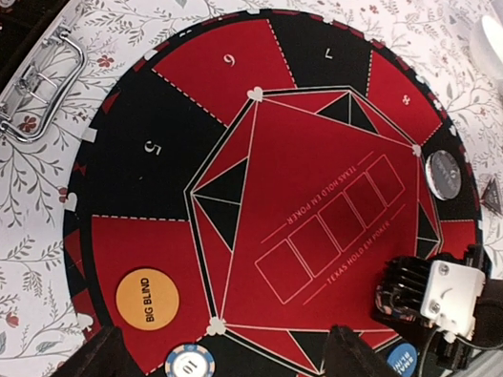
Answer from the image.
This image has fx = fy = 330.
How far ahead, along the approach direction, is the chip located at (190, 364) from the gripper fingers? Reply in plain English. 82 millimetres along the approach axis.
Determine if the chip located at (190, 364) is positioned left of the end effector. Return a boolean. True
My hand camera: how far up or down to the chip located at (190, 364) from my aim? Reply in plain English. About 145 millimetres down.
